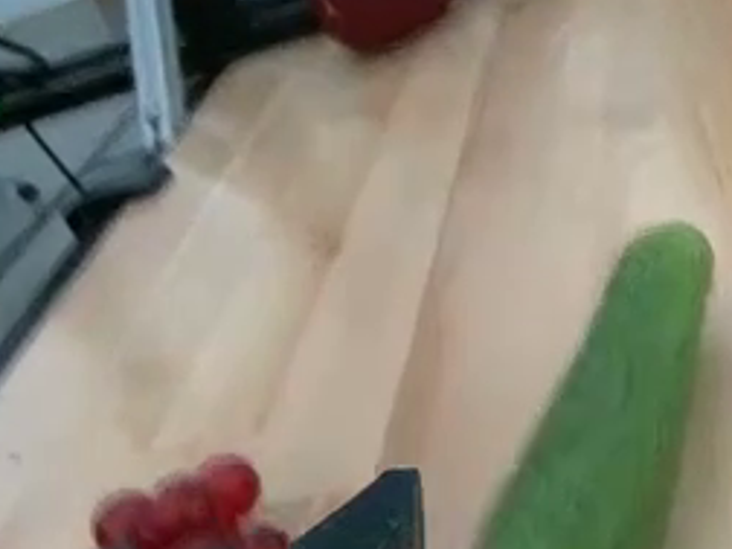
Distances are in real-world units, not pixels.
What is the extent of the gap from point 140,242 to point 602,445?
323 millimetres

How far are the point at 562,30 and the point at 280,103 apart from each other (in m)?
0.169

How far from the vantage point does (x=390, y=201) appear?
40.6 centimetres

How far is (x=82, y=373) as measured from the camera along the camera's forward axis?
1.299 feet

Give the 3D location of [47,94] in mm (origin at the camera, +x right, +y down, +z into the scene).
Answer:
(-222, -127, 724)

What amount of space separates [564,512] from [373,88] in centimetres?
36.6

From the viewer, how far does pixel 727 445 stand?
0.733 feet

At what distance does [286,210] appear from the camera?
44.4 cm

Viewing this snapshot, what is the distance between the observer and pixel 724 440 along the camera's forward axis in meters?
0.226

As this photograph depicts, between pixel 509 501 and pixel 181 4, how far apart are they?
518 mm

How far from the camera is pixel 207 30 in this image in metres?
0.653

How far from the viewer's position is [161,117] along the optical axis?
1.939 feet

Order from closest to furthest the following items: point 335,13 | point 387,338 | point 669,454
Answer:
point 669,454, point 387,338, point 335,13

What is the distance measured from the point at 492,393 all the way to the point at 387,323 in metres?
0.065

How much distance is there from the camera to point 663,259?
0.243 meters

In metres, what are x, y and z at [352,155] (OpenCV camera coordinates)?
(-0.004, -0.056, 0.462)

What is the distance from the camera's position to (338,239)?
0.399 m

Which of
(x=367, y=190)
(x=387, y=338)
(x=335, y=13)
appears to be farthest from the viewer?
(x=335, y=13)

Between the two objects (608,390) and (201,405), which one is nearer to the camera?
(608,390)

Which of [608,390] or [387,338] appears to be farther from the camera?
[387,338]

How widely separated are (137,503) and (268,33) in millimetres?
465

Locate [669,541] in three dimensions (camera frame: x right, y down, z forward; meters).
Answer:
(0.071, 0.062, 0.208)

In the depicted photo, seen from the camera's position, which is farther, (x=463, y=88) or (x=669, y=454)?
(x=463, y=88)
